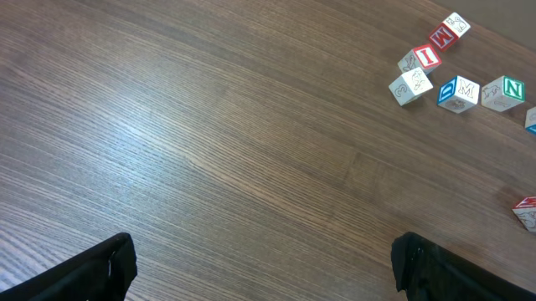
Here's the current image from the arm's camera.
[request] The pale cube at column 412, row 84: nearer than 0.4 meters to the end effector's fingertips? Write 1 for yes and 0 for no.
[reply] 1
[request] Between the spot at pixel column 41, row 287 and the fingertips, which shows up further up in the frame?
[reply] the fingertips
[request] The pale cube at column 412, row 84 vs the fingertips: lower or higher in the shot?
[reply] higher
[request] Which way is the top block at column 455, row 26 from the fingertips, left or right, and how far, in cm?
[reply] right by 24.7
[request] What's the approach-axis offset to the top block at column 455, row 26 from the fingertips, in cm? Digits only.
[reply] 32.1
